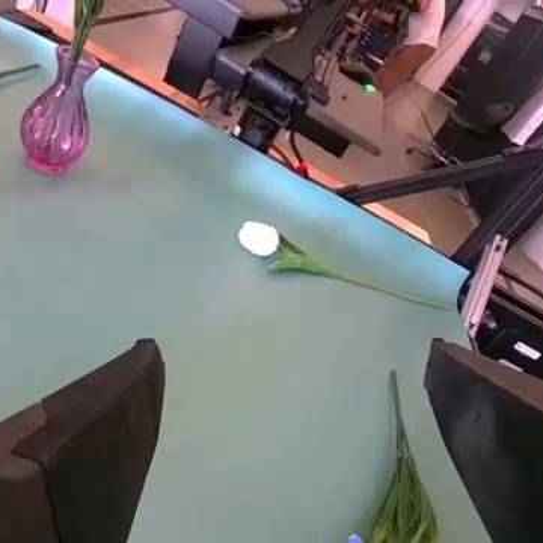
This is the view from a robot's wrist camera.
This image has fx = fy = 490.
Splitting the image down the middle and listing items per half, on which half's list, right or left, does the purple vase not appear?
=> right
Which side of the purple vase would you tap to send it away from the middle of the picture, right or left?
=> right
